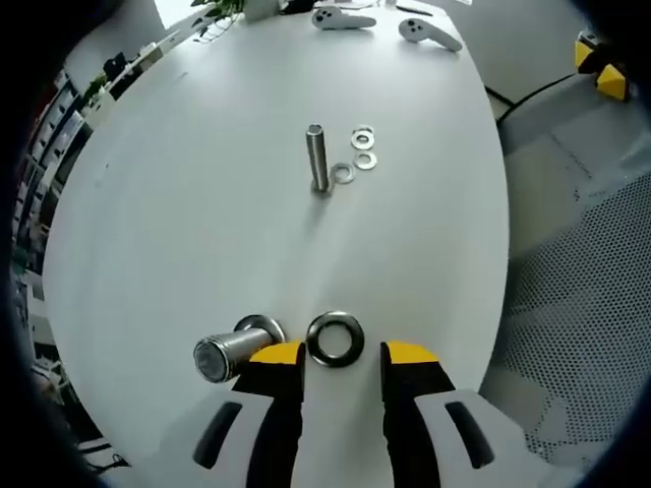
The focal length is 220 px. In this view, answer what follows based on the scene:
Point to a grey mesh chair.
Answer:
(570,305)

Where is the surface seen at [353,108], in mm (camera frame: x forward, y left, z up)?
(189, -14, 145)

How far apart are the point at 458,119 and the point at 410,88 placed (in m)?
0.071

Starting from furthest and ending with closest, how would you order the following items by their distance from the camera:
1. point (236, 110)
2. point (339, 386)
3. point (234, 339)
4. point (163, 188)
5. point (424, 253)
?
1. point (236, 110)
2. point (163, 188)
3. point (424, 253)
4. point (339, 386)
5. point (234, 339)

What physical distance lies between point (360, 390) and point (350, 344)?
36 mm

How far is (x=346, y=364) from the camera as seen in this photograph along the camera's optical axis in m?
0.124

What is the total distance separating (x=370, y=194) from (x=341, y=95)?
0.447 ft

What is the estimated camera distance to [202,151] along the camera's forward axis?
0.589ft

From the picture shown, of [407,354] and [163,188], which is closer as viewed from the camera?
[407,354]

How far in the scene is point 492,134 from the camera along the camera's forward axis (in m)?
0.182

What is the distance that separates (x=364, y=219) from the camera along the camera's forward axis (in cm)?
15.5

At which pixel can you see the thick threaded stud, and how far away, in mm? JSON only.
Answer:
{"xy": [226, 353], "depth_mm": 64}

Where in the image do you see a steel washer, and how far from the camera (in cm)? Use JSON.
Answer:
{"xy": [336, 339], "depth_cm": 13.3}

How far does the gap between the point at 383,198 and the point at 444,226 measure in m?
0.052

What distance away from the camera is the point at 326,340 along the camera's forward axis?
5.23 inches

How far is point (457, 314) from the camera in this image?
134mm

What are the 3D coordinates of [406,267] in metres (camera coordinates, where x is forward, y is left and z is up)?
(0.145, -0.047, -0.014)

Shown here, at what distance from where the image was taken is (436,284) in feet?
0.463

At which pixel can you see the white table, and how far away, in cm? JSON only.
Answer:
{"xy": [203, 204], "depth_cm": 16.2}

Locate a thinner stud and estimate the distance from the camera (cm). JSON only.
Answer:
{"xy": [316, 158], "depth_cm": 11.6}

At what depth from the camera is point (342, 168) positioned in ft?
0.550

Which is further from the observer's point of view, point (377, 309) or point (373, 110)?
point (373, 110)
